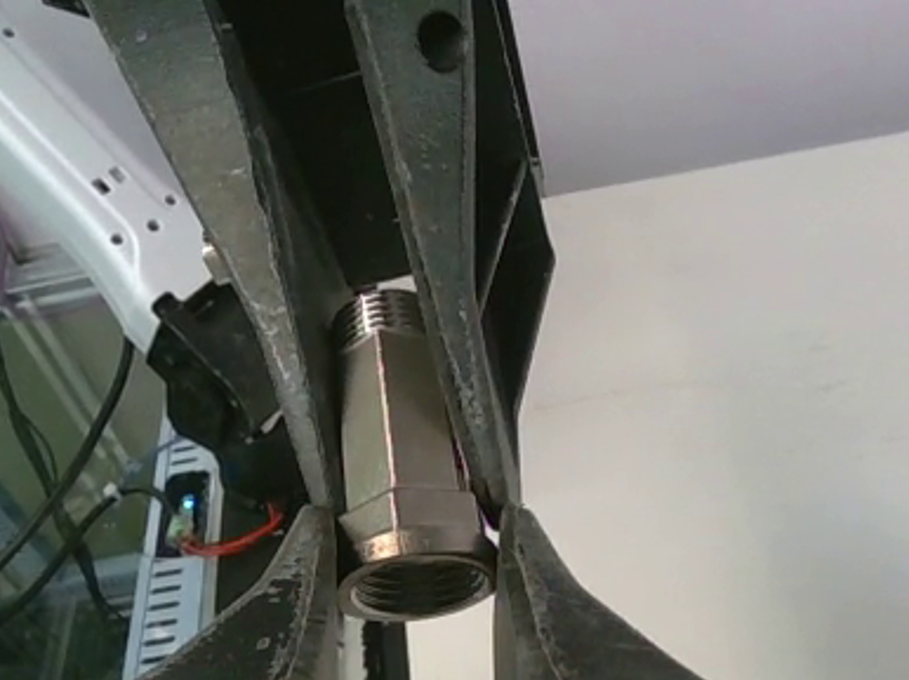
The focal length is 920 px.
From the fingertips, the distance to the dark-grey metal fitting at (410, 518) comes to 1.3 cm.
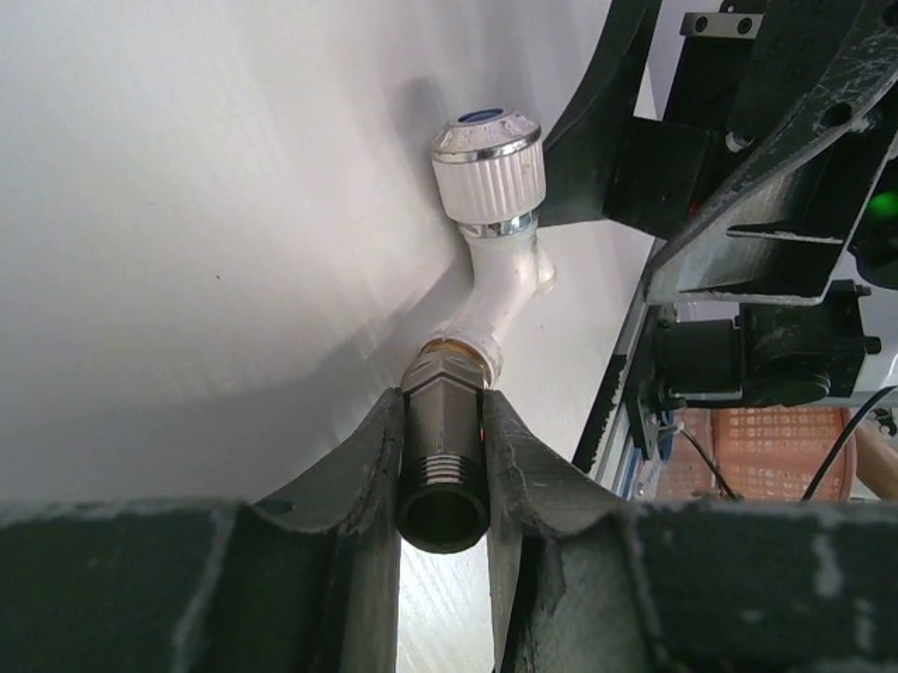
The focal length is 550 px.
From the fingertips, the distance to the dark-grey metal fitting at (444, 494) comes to 3.4 cm.
